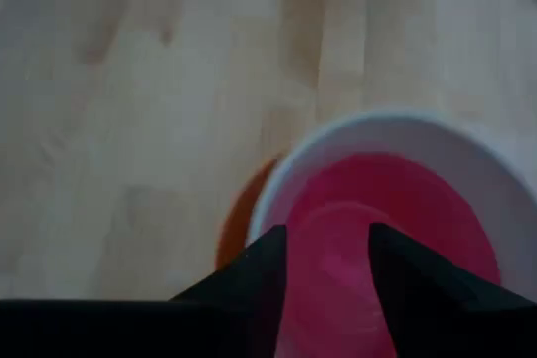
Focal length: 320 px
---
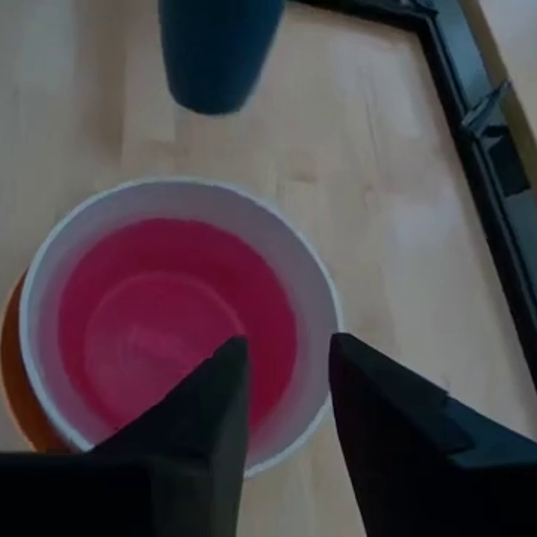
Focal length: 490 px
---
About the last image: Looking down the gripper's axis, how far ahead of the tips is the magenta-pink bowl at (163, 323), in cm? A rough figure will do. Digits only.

16

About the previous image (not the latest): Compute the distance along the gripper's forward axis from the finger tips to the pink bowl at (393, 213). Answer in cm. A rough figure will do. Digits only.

8

